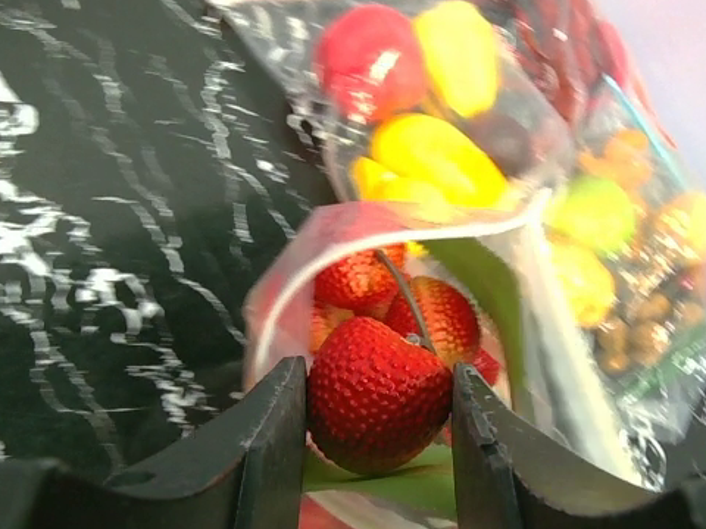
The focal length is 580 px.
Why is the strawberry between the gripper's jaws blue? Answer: It isn't blue; the strawberry there is red.
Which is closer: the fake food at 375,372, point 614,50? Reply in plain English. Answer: It's the fake food at 375,372.
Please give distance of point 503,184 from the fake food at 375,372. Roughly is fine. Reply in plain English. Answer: The distance is about 326 millimeters.
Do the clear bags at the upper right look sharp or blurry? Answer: Somewhat blurry
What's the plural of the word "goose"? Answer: Geese
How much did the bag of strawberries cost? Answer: The photo can't tell
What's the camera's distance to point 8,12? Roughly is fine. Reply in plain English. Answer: Point 8,12 sits about 376 millimeters away.
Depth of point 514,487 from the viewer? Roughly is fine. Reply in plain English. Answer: Close to 71 millimeters.
